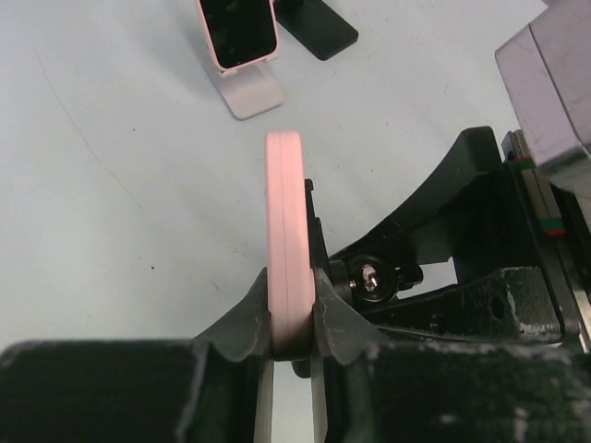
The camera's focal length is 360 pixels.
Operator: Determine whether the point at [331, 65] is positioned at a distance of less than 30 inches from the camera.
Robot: Yes
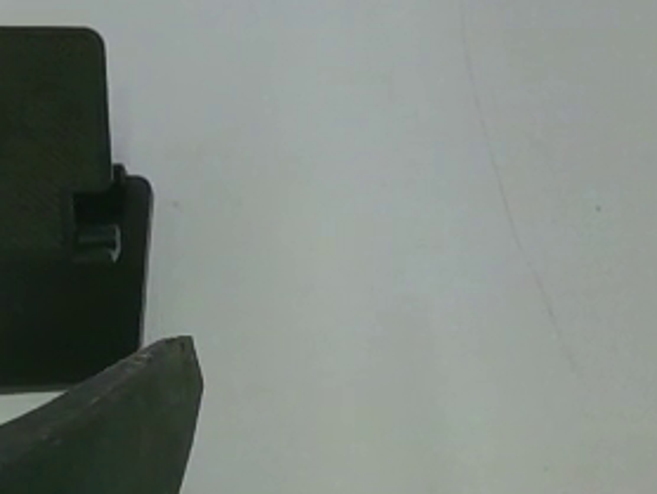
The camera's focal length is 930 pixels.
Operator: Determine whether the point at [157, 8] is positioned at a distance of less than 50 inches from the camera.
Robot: Yes
